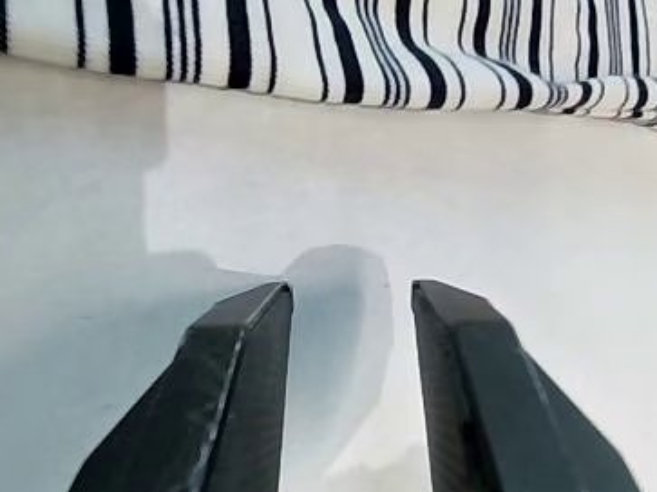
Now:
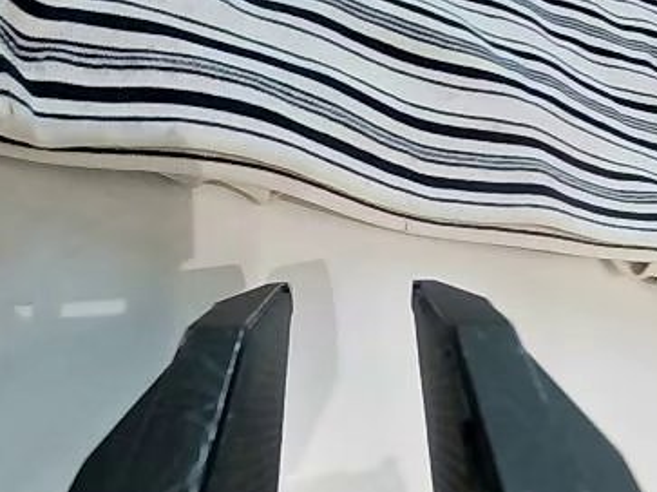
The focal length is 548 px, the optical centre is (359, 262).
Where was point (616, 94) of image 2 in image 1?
moved
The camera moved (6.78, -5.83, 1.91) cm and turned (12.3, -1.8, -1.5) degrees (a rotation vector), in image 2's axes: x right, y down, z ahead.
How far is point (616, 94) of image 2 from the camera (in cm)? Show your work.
Same point in image 1: it moved, so can't triangulate
Depth: about 20.9 cm
